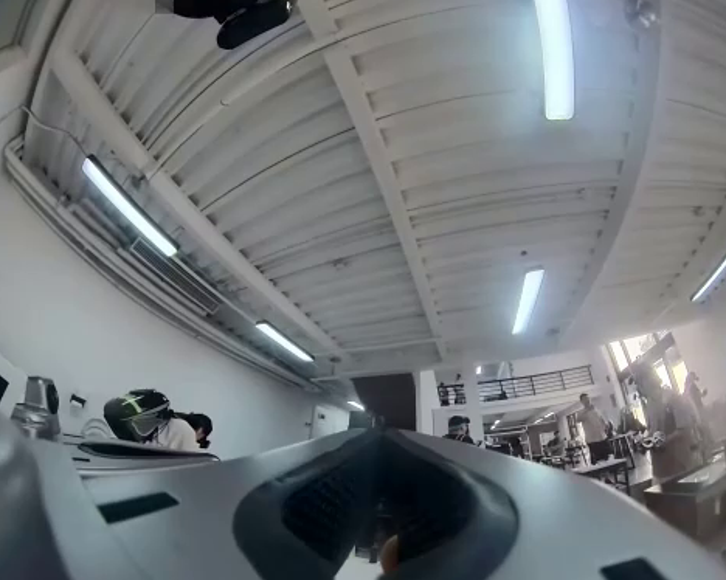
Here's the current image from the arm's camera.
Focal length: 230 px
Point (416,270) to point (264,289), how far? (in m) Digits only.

1.66

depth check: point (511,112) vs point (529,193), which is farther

point (529,193)

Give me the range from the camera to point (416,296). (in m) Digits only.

2.64

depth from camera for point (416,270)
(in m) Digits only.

2.11

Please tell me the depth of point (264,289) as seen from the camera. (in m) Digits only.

2.56

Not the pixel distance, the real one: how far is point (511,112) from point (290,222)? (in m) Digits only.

1.84

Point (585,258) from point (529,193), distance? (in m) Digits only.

1.16

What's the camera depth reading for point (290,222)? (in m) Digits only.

2.00

